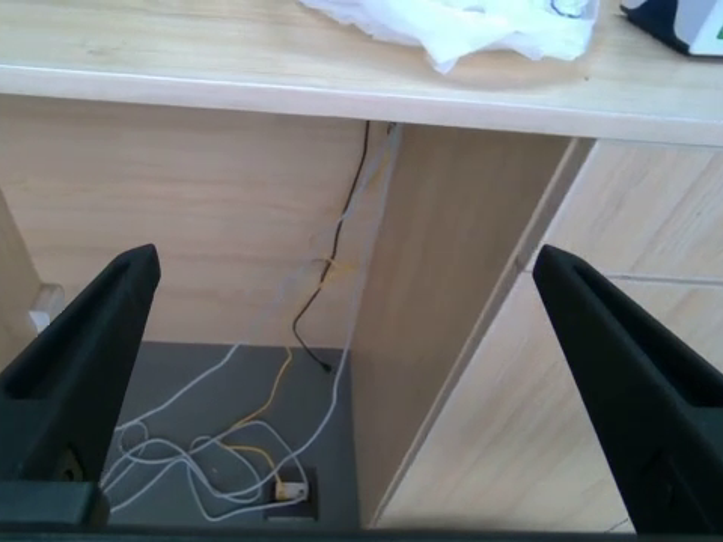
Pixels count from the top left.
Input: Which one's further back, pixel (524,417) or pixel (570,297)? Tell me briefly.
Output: The more distant is pixel (524,417).
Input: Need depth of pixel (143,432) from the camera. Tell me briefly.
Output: I'd estimate 111.0cm.
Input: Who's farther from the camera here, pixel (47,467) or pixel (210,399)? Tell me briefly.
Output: Pixel (210,399) is farther.
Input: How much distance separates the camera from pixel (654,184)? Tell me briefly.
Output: 38.6cm or so.
